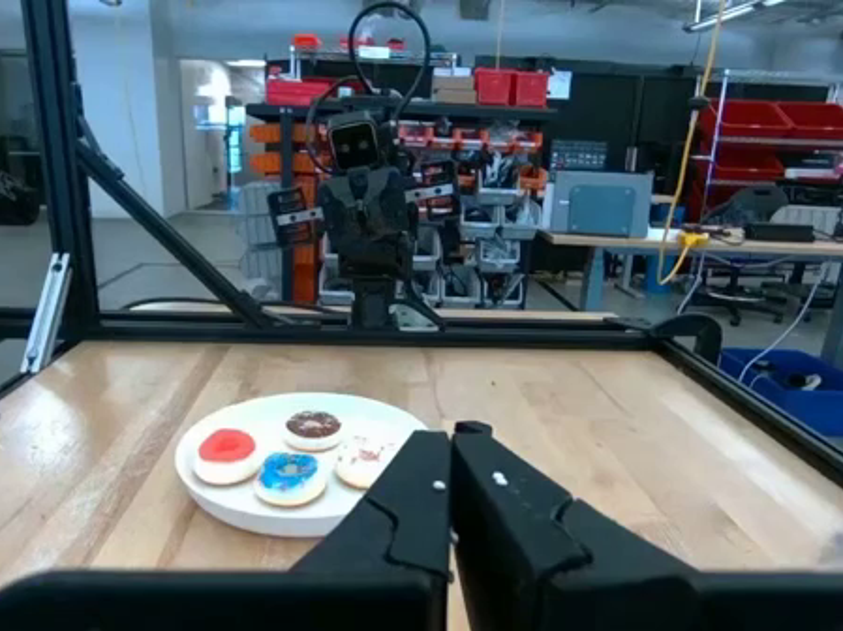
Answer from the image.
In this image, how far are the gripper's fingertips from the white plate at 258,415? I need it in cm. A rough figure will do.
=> ~43cm.
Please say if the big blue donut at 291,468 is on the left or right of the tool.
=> Left.
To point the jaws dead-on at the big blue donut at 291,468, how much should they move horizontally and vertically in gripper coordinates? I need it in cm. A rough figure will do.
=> 8cm left, then 18cm down.
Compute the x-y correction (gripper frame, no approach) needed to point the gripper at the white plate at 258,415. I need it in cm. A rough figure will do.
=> 12cm left, then 19cm down.
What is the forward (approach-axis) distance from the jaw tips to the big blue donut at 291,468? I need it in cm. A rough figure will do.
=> ~28cm.
